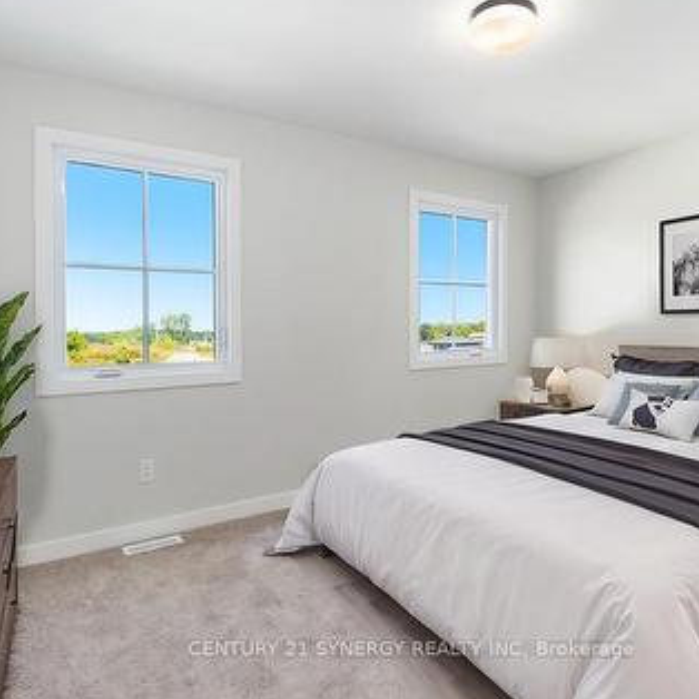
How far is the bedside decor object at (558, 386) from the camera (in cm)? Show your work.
Endpoints: (557, 366), (557, 406)
True span: about 31.6 cm
Span in pixels = 406 - 366 = 40 px
Focal length: about 530 px
Distance from the camera = focal length * true span / span in pixels = 530 * 31.6 / 40 = 418.7 cm
